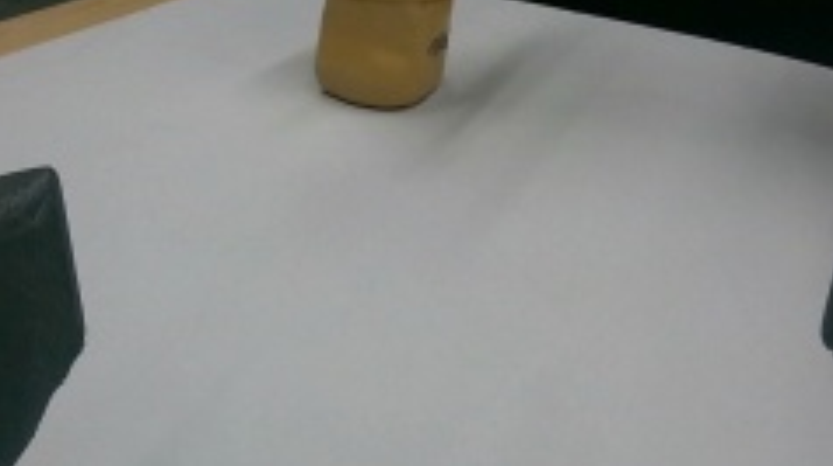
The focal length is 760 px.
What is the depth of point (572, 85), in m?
0.48
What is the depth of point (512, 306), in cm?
28.6
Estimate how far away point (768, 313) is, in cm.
29.3
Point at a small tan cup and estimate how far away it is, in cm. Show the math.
Pixel: (386, 12)
Edge pixels: (324, 12), (446, 28)
Size in pixels = sqrt((446 - 324)**2 + (28 - 12)**2) = 123 px
Real size ~ 6.6 cm
Distance from the camera = focal length * real size / size in pixels = 760 * 6.6 / 123 = 40.8 cm
